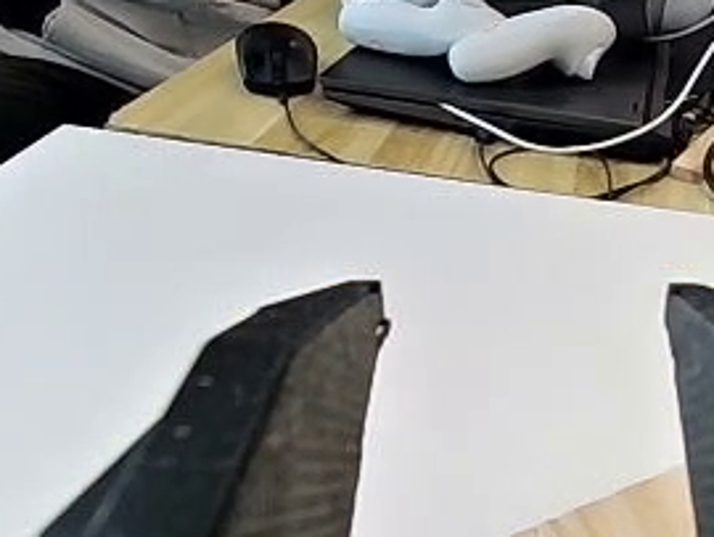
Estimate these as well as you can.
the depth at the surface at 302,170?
~51 centimetres
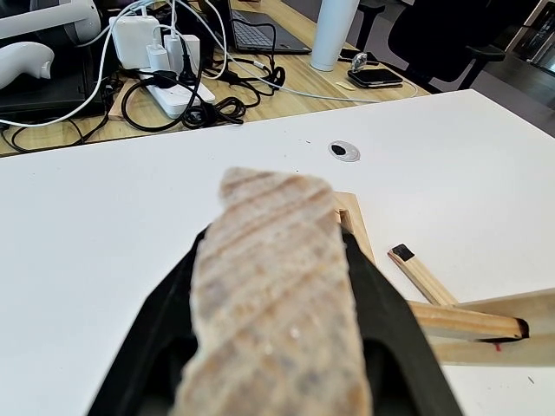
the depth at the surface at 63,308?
~21 centimetres
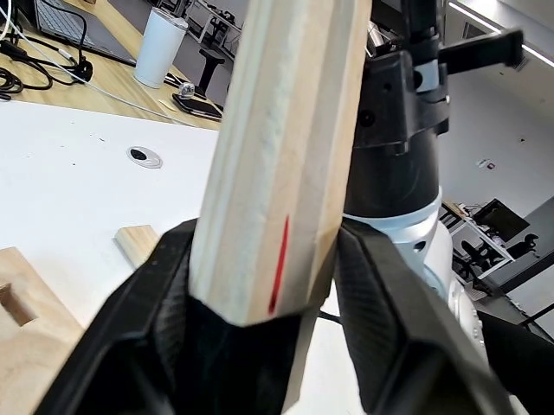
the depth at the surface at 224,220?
~6 centimetres
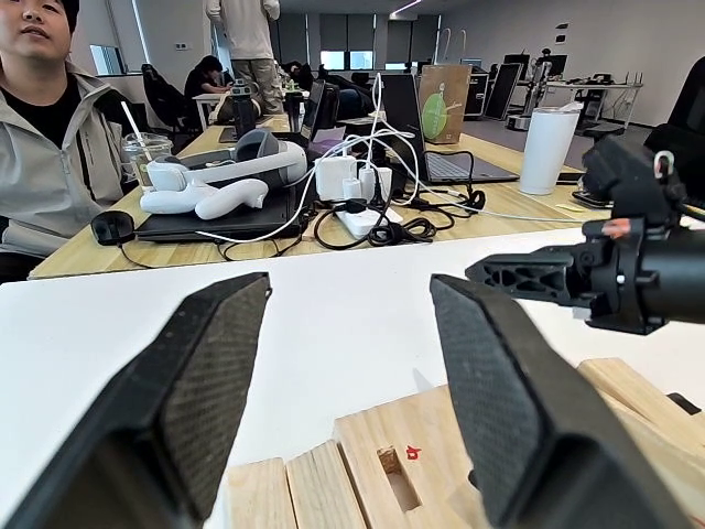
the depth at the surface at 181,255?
~51 centimetres
